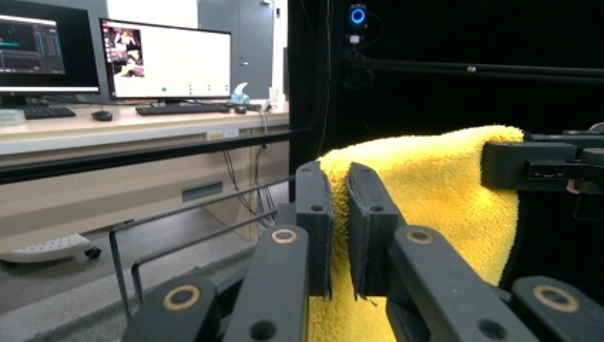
Tell me: the spot at column 386, row 71 or the spot at column 482, row 148, which is nearer the camera?
[A] the spot at column 482, row 148
[B] the spot at column 386, row 71
[A]
Tell me the distance from the viewpoint to the spot at column 460, row 118.
[A] 87 inches
[B] 166 inches
[C] 46 inches
[D] 314 inches
[C]
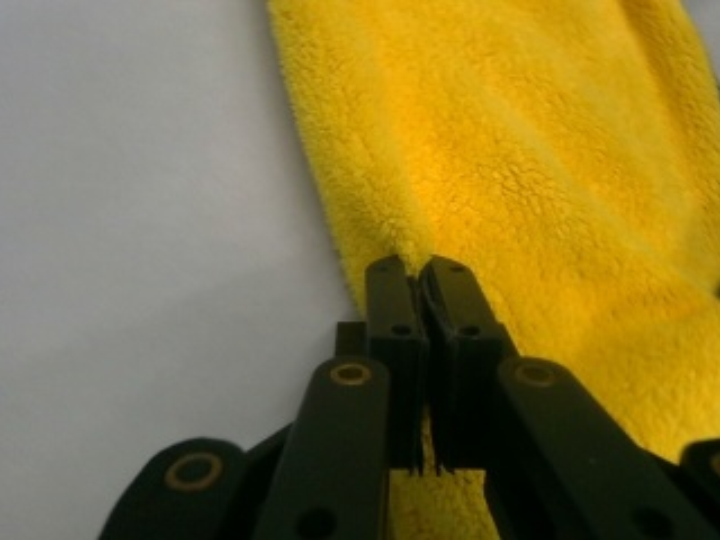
Tell me: the spot at column 685, row 178 or the spot at column 230, row 511, which is nearer the camera?
[A] the spot at column 685, row 178
[B] the spot at column 230, row 511
[B]
Tell me the distance from the viewpoint to the spot at column 208, row 185.
[A] 3 inches
[B] 5 inches
[C] 8 inches
[D] 2 inches
[B]
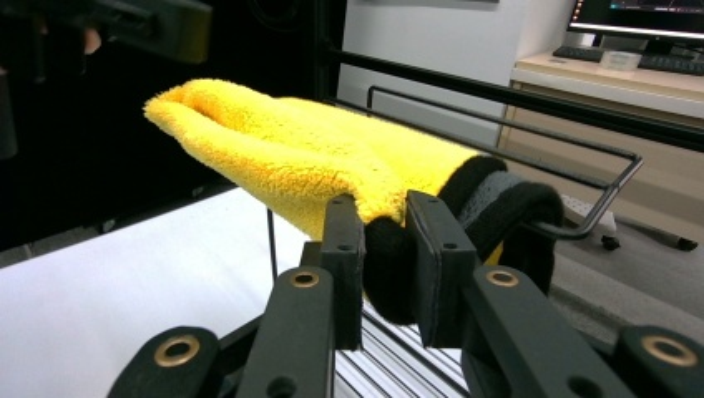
Tell me: the spot at column 239, row 171 or the spot at column 362, row 72, which is nearer the camera?
[A] the spot at column 362, row 72
[B] the spot at column 239, row 171
[B]
Tell me the distance from the viewpoint to the spot at column 268, row 118.
[A] 23 inches
[B] 43 inches
[C] 6 inches
[D] 12 inches
[C]
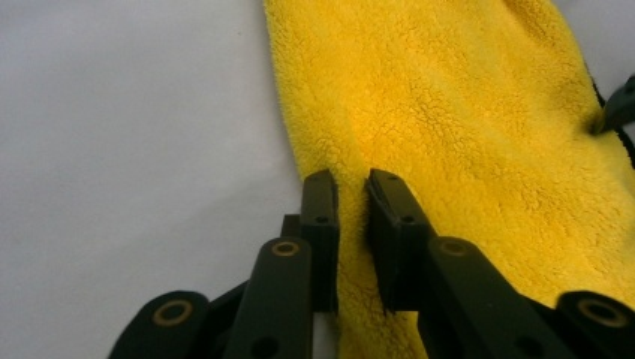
Tell me: the spot at column 220, row 48 or the spot at column 328, row 178, which is nearer the camera?
[A] the spot at column 220, row 48
[B] the spot at column 328, row 178
[B]
Tell me the distance from the viewpoint to the spot at column 102, row 304.
[A] 4 inches
[B] 8 inches
[A]
